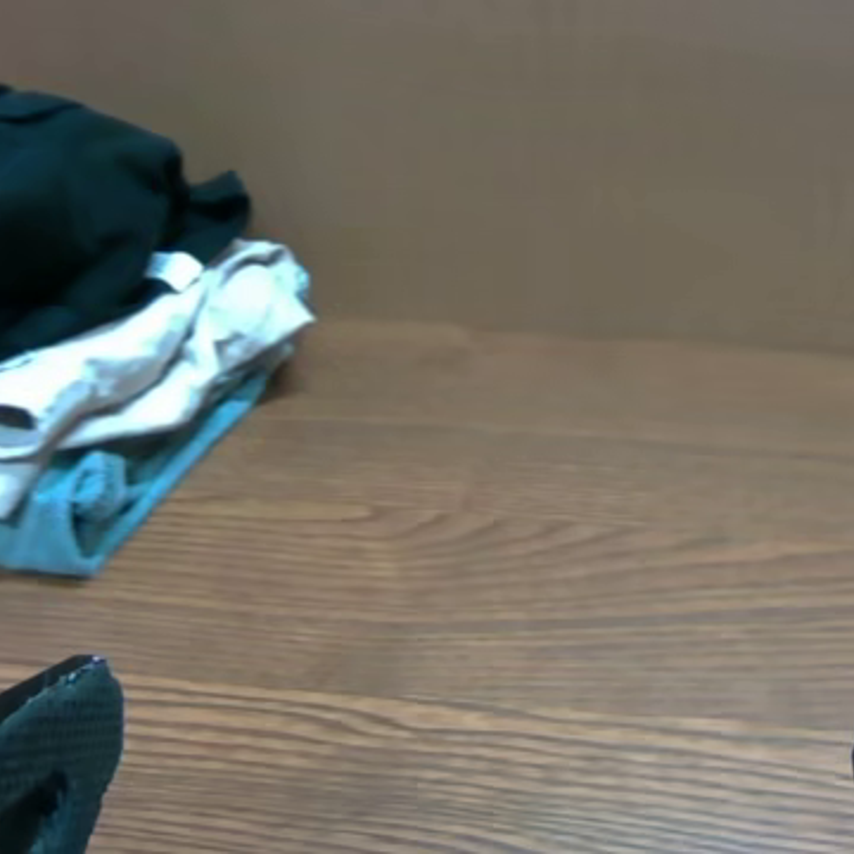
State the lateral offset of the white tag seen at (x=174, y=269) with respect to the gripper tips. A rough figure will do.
Left by 7 inches
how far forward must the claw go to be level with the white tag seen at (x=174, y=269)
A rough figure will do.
14 inches
